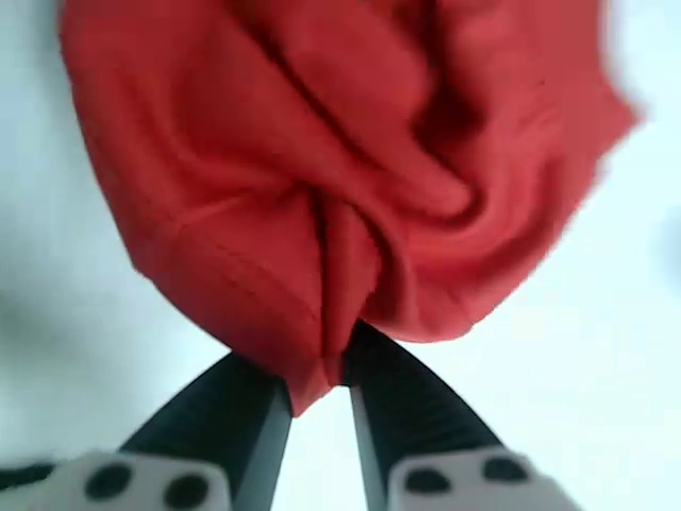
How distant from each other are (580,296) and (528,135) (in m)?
0.065

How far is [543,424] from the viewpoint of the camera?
185 mm

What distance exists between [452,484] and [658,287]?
134mm

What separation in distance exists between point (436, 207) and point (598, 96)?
0.056 metres

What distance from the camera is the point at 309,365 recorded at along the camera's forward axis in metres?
0.123

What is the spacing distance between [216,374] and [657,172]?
0.144 metres

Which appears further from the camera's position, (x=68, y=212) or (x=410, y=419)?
(x=68, y=212)

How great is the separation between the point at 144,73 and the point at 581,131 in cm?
12.0

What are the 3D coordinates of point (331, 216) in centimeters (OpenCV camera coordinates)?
(-0.5, -1.0, 12.7)

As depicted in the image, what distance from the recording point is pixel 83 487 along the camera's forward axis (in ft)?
0.230

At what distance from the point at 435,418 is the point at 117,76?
0.357ft

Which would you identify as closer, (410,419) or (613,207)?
(410,419)

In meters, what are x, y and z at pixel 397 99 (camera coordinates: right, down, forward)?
(0.012, -0.042, 0.129)

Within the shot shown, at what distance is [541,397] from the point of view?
18.1 cm

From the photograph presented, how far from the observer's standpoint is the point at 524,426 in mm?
185

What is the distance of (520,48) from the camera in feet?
0.418

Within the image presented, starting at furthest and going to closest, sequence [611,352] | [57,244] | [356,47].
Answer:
[611,352], [57,244], [356,47]

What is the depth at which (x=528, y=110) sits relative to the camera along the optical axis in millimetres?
133

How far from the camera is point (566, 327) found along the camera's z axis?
0.562 ft

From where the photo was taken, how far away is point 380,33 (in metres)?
0.124

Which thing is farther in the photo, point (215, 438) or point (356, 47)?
point (356, 47)

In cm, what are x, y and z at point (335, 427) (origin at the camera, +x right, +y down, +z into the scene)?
(-0.6, 6.4, 17.8)

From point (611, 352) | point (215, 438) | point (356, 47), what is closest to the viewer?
point (215, 438)
